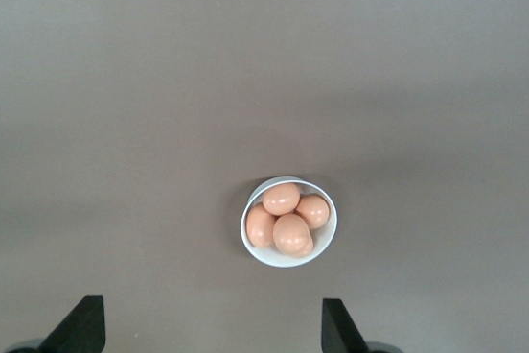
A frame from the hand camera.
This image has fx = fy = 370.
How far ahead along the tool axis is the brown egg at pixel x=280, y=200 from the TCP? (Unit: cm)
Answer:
26.5
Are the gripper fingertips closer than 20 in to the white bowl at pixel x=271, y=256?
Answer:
yep
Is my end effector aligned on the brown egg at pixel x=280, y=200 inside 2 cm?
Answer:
nope
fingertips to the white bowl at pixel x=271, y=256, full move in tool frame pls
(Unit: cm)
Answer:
right: 5.2, then down: 8.2, then forward: 29.6
